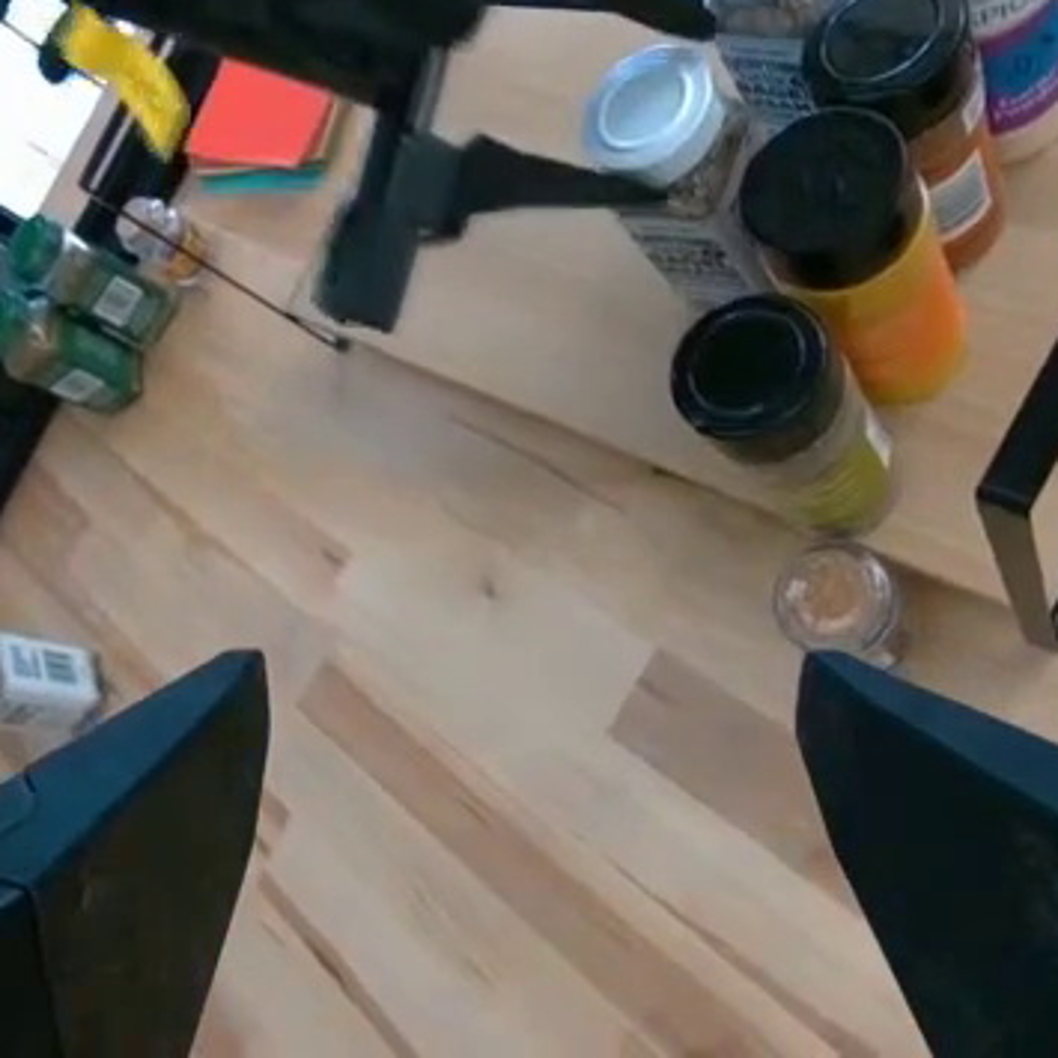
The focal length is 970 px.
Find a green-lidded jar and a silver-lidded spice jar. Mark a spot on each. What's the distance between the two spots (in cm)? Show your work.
Green-lidded jar: at (55, 353), depth ~ 63.3 cm
Silver-lidded spice jar: at (663, 129), depth ~ 29.9 cm
Difference in the image plane ~ 32.6 cm
Depth difference = 63.3 - 29.9 = 33.4 cm
Distance = sqrt(difference in the image plane**2 + depth difference**2) = sqrt(32.6**2 + 33.4**2) = 46.7 cm
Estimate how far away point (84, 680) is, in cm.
60.4
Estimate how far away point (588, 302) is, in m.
0.431
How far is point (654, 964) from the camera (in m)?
0.381
